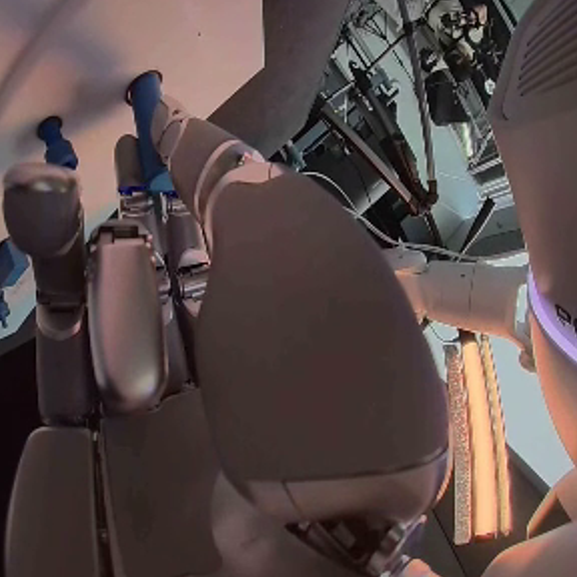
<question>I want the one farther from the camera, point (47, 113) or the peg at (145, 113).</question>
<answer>The peg at (145, 113).</answer>
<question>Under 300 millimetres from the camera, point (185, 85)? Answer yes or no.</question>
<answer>Yes.</answer>
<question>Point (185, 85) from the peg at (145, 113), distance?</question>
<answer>59 millimetres.</answer>
